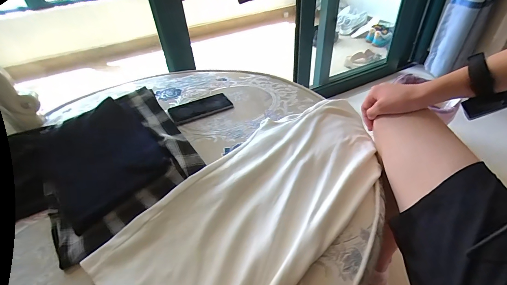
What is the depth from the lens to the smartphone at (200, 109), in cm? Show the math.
Edges: (171, 117), (228, 99)
Actual span across the view ≈ 15.7 cm
Span in pixels = √((228 − 171)² + (117 − 99)²) = 60 px
Focal length ≈ 270 px
Depth = focal length × actual span / span in pixels = 270 × 15.7 / 60 = 70.7 cm
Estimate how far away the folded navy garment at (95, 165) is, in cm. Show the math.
Edges: (60, 210), (156, 139)
Actual span across the view ≈ 22.4 cm
Span in pixels = √((156 − 60)² + (210 − 139)²) = 119 px
Depth = focal length × actual span / span in pixels = 270 × 22.4 / 119 = 50.8 cm
